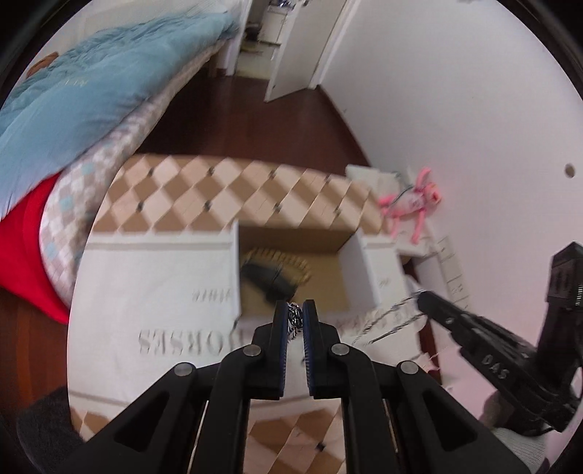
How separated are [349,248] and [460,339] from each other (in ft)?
0.785

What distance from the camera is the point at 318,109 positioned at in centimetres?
167.7

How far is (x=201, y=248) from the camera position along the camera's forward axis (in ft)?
1.021

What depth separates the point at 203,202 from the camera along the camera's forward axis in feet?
1.150

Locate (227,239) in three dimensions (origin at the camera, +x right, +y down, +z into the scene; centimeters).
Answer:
(-10.0, -1.3, 33.1)

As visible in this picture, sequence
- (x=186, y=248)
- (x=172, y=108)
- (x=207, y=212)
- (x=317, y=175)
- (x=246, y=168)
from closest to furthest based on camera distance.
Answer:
(x=186, y=248)
(x=207, y=212)
(x=246, y=168)
(x=317, y=175)
(x=172, y=108)

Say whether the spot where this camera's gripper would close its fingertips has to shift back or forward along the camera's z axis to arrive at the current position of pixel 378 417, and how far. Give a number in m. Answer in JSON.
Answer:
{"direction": "back", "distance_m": 0.088}

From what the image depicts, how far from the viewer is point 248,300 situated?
11.60 inches

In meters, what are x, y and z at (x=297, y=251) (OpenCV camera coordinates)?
(0.006, 0.005, 0.350)

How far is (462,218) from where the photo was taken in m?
0.683

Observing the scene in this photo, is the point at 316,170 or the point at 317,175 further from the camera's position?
the point at 316,170

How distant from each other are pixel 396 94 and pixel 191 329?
4.550 ft

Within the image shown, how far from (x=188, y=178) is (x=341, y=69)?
1926 mm

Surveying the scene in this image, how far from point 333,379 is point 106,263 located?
13.55 inches

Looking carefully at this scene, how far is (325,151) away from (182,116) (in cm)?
97.9

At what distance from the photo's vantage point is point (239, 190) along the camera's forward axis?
384 millimetres

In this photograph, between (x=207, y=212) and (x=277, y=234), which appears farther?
(x=207, y=212)

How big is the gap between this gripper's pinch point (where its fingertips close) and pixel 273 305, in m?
0.174

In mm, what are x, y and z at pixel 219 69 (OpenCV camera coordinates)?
(-714, -1729, 1562)

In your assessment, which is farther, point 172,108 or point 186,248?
point 172,108

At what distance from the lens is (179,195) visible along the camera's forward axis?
343mm

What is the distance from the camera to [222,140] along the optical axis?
1.118 metres

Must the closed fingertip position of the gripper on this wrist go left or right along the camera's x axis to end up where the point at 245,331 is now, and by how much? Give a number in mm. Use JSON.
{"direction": "left", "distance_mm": 62}

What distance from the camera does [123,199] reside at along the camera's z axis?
11.92 inches

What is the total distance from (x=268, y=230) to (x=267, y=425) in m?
0.258

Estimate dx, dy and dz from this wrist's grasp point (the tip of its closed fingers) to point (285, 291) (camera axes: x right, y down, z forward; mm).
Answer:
(-10, 18, 138)

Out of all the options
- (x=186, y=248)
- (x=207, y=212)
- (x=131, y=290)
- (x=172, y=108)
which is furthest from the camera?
(x=172, y=108)
